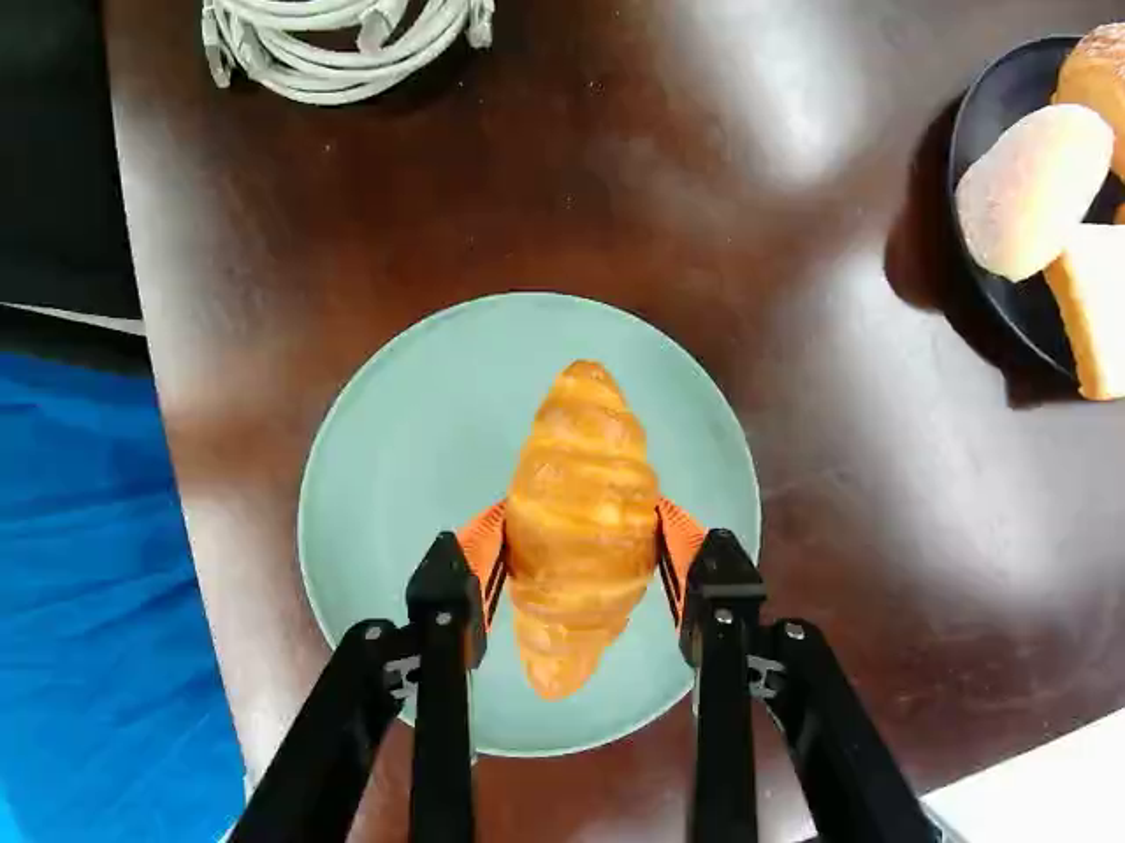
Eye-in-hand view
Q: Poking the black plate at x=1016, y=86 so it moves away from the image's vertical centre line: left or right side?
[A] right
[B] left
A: [B] left
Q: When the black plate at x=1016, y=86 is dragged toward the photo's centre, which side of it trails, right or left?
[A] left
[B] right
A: [B] right
